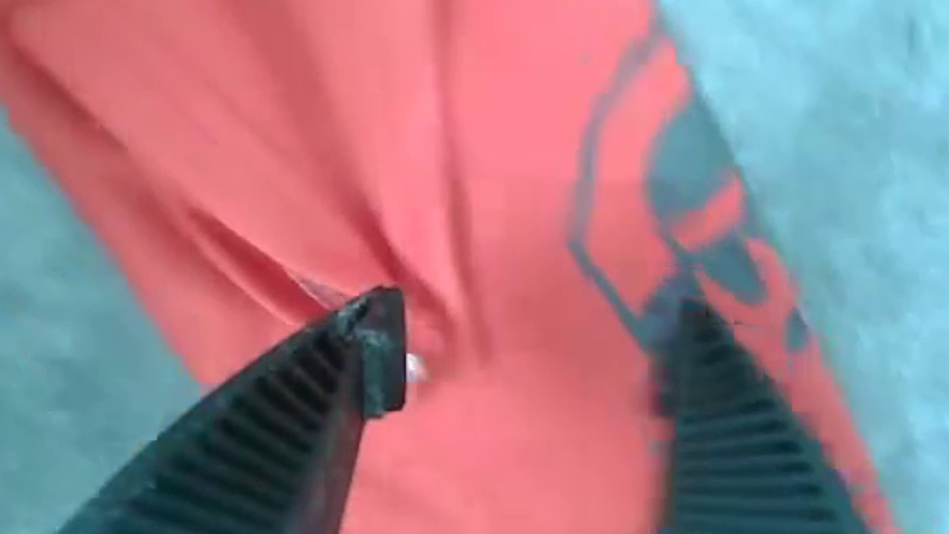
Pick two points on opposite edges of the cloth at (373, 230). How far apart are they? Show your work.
Physical size ≈ 13.1 cm
Endpoints: (187, 363), (659, 27)
Apparent size = √((659 - 187)² + (363 - 27)²) = 579 px
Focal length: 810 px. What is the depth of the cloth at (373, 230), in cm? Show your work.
Distance from the camera = focal length × physical size / apparent size = 810 × 13.1 / 579 = 18.3 cm
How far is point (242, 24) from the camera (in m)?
0.17
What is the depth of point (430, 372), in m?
0.20
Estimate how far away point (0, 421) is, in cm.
19.0
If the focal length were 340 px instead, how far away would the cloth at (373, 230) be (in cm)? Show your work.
Distance from the camera = focal length × physical size / apparent size = 340 × 13.1 / 579 = 7.7 cm
